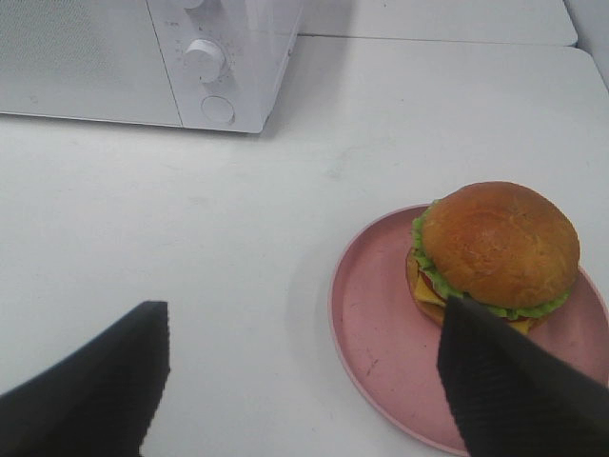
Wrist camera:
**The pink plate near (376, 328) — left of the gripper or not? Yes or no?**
No

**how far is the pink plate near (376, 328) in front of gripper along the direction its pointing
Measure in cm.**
22

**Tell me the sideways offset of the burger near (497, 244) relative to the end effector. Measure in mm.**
right: 134

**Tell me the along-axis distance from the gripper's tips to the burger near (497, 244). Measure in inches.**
7

